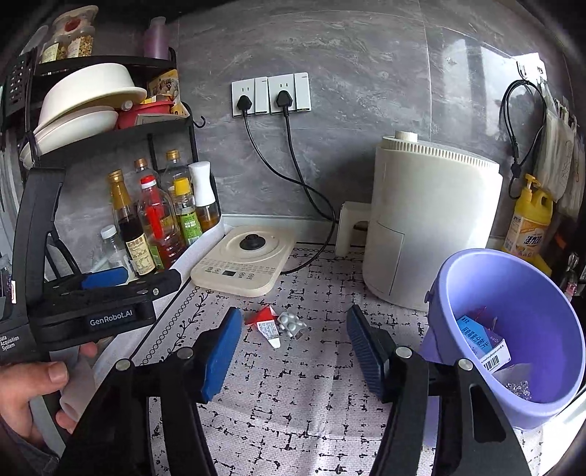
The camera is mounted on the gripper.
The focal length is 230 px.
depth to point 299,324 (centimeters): 30.7
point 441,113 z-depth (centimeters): 33.4
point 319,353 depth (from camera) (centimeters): 28.5
